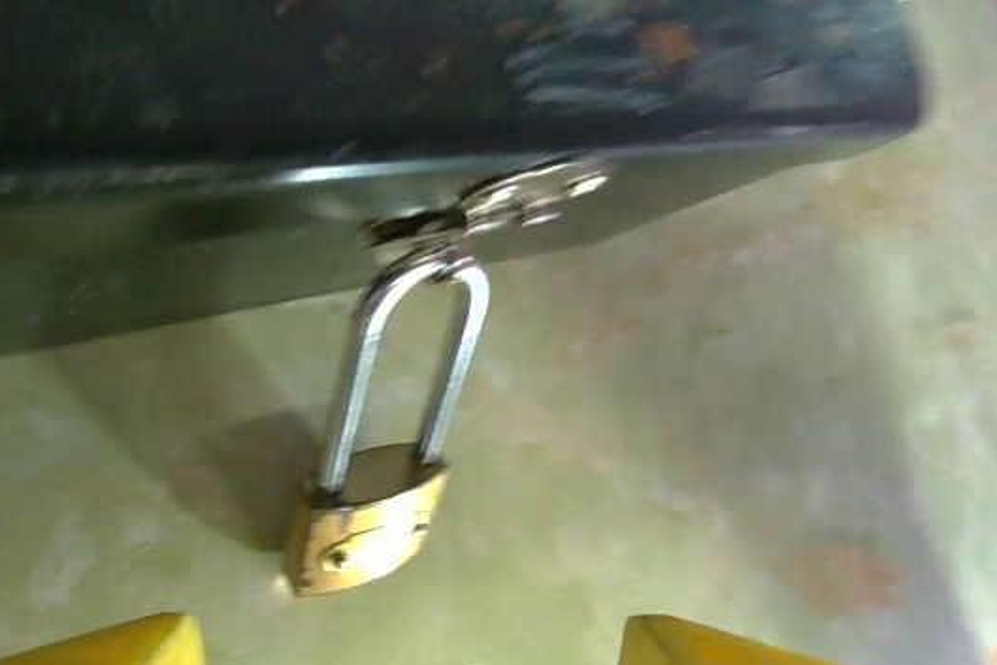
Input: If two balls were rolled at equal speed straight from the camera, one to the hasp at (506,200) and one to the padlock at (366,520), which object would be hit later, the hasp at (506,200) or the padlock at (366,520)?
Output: the padlock
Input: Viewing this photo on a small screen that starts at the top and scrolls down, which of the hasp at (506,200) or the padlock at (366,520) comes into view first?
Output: the hasp
